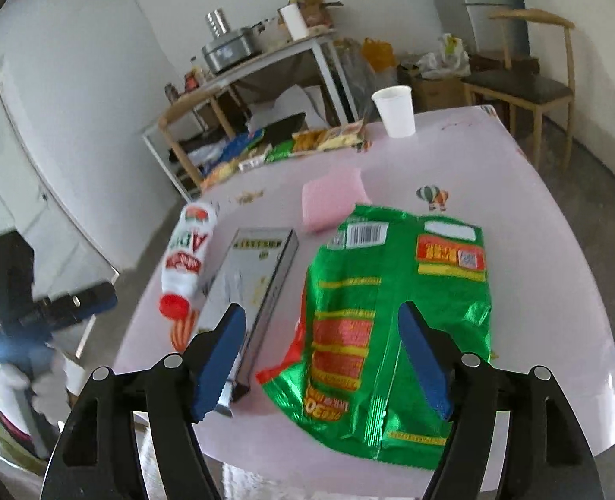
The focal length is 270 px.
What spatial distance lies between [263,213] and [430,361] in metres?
0.369

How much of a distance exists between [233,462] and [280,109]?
67.07 inches

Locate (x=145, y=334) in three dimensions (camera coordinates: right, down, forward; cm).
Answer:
(-24.0, 12.5, 32.6)

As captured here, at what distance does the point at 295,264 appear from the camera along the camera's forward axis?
0.301m

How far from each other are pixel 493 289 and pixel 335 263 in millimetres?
141

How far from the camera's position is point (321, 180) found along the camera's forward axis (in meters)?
0.366

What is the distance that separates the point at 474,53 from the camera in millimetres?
912

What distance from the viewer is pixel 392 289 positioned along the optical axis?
0.192 m

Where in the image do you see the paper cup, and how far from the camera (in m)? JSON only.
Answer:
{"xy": [396, 111], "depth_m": 0.385}

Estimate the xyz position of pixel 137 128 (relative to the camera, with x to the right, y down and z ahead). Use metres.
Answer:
(-1.438, -0.986, 1.718)

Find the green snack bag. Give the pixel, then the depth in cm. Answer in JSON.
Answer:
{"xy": [384, 316], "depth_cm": 18.3}

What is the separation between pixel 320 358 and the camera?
19.2cm

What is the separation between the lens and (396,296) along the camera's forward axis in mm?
187

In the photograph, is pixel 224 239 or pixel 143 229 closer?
pixel 224 239

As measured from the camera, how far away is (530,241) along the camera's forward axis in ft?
0.625

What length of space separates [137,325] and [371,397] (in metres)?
0.368

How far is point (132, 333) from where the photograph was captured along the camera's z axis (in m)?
0.339

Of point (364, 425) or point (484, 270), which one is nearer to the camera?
point (364, 425)

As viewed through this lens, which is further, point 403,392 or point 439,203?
point 439,203
